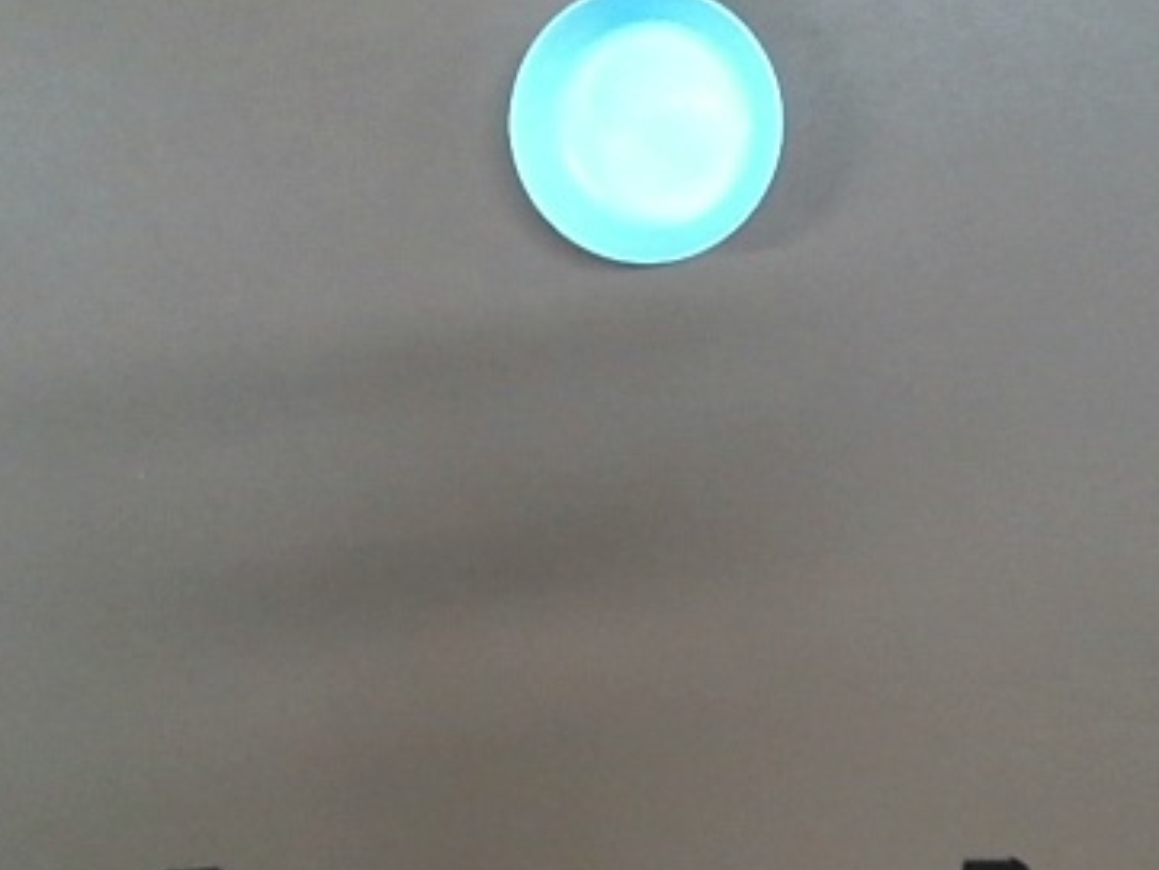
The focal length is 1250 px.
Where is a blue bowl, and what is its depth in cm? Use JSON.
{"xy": [646, 120], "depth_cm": 57.2}
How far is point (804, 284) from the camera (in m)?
0.59
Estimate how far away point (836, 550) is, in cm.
61.6
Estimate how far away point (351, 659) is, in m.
0.65
